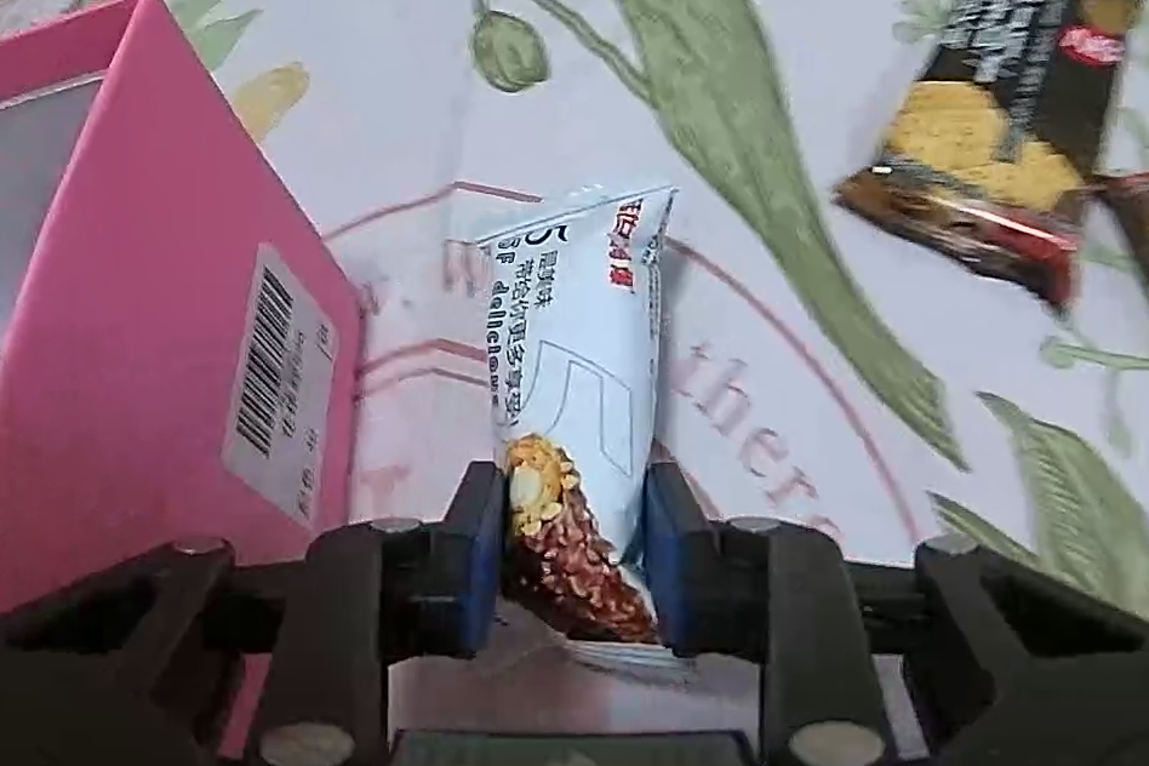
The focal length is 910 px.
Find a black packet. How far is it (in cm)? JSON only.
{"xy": [988, 156], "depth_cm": 19.7}
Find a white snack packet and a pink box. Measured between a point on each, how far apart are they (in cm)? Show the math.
White snack packet: at (577, 266), depth ≈ 16.5 cm
Pink box: at (45, 239), depth ≈ 11.2 cm
Difference in the image plane ≈ 7.5 cm
Depth difference = 16.5 − 11.2 = 5.3 cm
Distance = √(difference in the image plane² + depth difference²) = √(7.5² + 5.3²) = 9.2 cm
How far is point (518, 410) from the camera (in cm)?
14.9
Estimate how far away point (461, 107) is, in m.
0.267
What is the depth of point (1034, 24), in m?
0.221
